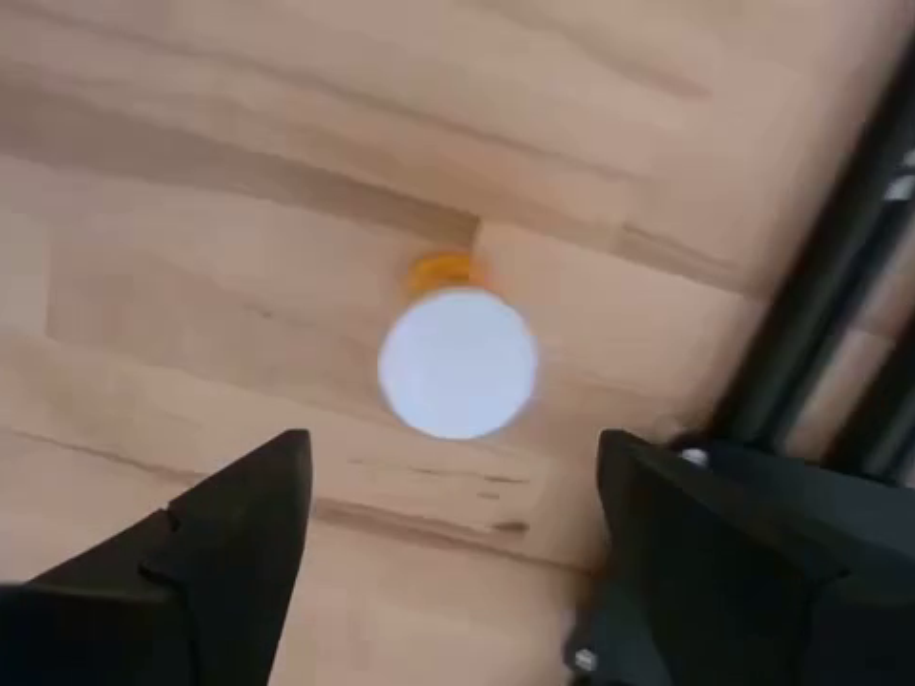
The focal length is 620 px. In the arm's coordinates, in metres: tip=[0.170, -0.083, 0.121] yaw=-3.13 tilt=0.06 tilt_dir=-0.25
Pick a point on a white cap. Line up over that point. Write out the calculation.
White cap: at (456, 359)
Where the gripper would land: (454, 328)
Error right in the picture ≈ 0.001 m
Error up in the picture ≈ -0.009 m
Picture right, in the arm's axes = (cos(yaw), sin(yaw)) = (cos(-3.13), sin(-3.13)) = (-1.000, -0.012)
Picture up, in the arm's axes = (-sin(yaw), cos(yaw)) = (0.012, -1.000)
Move = error right * picture right + error up * picture up = 0.001 * (-1.000, -0.012) + (-0.009) * (0.012, -1.000) = (-0.001, 0.009) m
Goal = tip + move = (0.170, -0.083) + (-0.001, 0.009) = (0.169, -0.074) m
Length of the move = sqrt((-0.001)^2 + 0.009^2) = 0.009 m
Already lined up (within 0.02 m)? 0.009 < 0.02, so yes
